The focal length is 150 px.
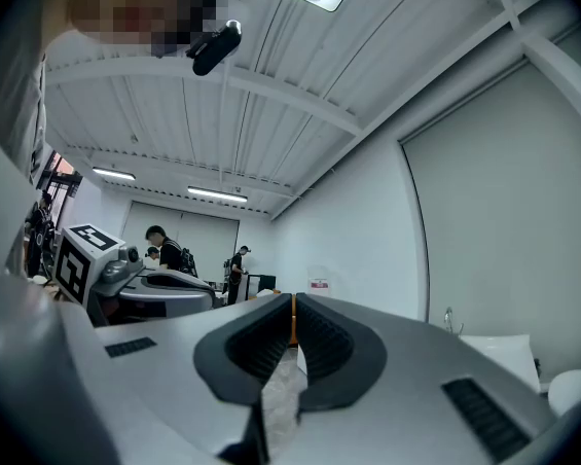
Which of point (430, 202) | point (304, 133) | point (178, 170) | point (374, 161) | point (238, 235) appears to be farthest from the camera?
point (238, 235)

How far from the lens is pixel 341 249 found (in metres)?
1.808

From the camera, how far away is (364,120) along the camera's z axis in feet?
4.299

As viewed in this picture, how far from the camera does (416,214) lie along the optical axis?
3.542ft

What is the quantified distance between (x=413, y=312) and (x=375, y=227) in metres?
0.796

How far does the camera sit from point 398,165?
116.0 cm

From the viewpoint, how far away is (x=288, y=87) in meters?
1.084

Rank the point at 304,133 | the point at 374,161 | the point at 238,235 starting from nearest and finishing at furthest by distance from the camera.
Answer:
the point at 374,161 < the point at 304,133 < the point at 238,235

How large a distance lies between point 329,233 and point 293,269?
1.297 m

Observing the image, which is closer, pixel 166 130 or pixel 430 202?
pixel 430 202

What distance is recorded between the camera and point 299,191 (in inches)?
112.51

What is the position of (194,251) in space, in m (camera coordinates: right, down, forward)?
(-2.715, 0.576, 4.040)

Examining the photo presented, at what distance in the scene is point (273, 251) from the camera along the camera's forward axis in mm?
4575

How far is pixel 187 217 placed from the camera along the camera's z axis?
4.105 metres

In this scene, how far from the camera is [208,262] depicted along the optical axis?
4.115 metres

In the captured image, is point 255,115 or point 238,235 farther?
point 238,235

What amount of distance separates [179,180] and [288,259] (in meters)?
3.070

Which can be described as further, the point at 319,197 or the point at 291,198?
the point at 291,198

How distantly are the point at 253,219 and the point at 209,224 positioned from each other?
4.361 feet

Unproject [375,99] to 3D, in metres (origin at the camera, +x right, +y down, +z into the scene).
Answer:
(0.853, -1.305, 1.104)

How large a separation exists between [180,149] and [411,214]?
10.318ft

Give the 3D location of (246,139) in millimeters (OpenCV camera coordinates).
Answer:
(-605, -1252, 1847)

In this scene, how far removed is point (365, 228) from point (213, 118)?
7.135 ft
